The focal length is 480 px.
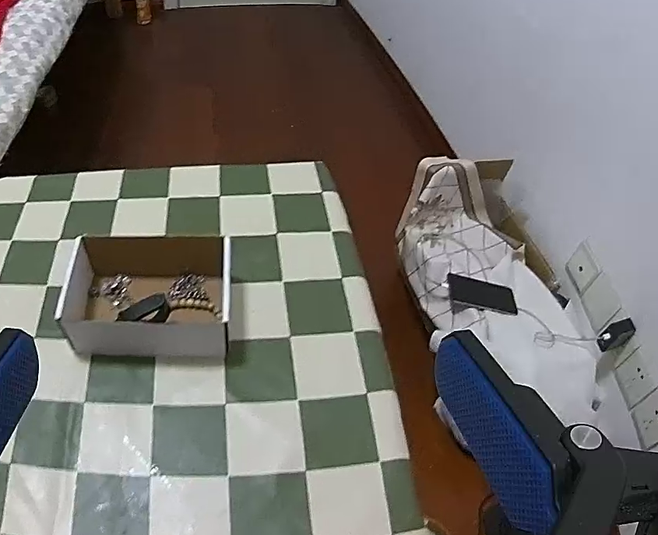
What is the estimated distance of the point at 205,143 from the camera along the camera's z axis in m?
1.435

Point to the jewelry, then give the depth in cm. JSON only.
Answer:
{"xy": [193, 294], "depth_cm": 54.6}

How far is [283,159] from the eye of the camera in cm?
142.9

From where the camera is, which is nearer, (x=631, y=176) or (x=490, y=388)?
(x=490, y=388)

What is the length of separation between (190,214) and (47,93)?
1.283 m

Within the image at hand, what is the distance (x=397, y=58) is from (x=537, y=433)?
187.8 centimetres

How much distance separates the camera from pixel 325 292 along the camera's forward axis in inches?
23.02

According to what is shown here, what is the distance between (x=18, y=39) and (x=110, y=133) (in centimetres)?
53.4

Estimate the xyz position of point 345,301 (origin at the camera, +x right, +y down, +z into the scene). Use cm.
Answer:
(2.0, 4.1, 58.0)

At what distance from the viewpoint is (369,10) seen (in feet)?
6.382

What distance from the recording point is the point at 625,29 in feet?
2.209

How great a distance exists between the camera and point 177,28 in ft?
6.482

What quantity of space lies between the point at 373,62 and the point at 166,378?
178.6 centimetres

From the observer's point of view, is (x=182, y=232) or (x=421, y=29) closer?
(x=182, y=232)

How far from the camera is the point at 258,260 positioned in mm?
603

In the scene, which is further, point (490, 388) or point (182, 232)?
point (182, 232)

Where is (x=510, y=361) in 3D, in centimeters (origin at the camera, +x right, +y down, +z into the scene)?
(31.2, 16.5, 77.0)

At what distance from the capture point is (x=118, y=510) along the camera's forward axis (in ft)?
1.254

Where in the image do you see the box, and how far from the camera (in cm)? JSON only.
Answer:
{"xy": [146, 337], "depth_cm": 46.3}

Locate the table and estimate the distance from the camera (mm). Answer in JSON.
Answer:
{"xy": [162, 454], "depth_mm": 429}
